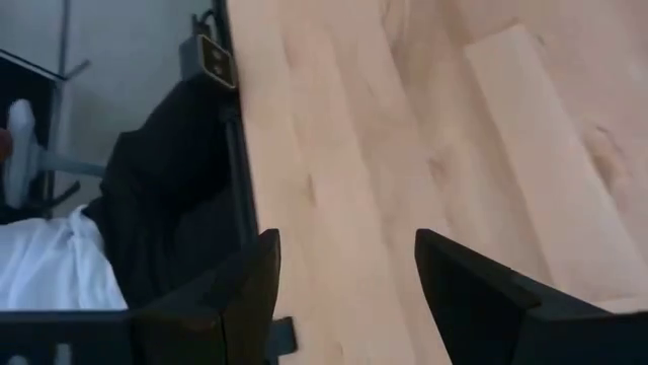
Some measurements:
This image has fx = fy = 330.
Query: Could you tell me how far apart the surface at <305, 73> and the surface at <106, 75> really are, in mm? Answer in JSON.
Result: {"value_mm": 2116}
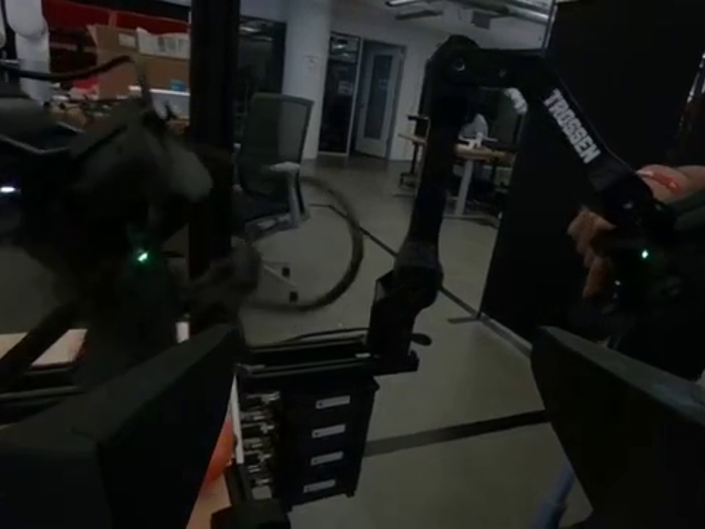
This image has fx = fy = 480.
Query: Could you tell me how far apart the surface at <338, 27> and the surface at <138, 385> really are, in mm? Answer in JSON.
Result: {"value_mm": 5386}
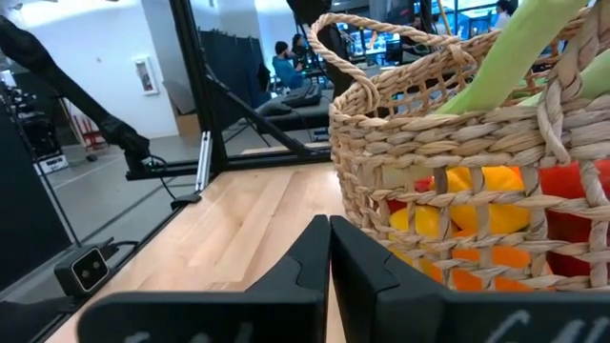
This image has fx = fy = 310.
Query: Could you tell me how far apart the surface at <581, 70> and the surface at <593, 15> really are, in mm? Answer in JSON.
Result: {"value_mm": 19}
